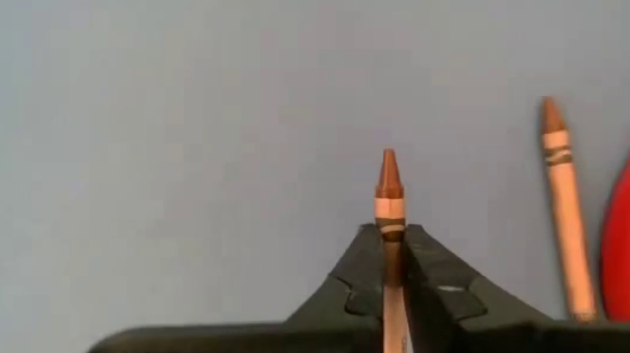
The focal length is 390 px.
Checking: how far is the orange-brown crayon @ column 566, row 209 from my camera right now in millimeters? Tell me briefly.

About 136 millimetres from the camera.

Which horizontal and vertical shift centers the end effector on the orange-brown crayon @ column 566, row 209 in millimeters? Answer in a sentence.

Adjust 64 millimetres right and 1 millimetre up.

